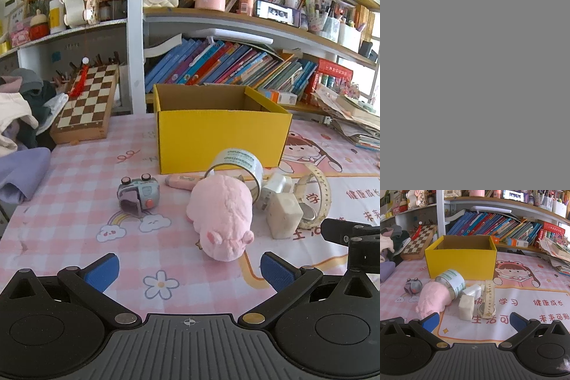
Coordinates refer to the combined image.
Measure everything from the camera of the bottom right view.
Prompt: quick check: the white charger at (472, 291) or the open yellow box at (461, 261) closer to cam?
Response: the white charger

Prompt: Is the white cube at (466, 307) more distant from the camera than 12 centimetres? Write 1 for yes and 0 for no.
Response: 1

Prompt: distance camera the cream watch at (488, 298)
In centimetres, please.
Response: 22.6 centimetres

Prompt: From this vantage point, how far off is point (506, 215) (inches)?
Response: 21.9 inches

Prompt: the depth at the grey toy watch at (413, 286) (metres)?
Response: 0.308 metres

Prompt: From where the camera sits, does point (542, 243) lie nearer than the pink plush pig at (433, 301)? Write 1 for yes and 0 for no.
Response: 0

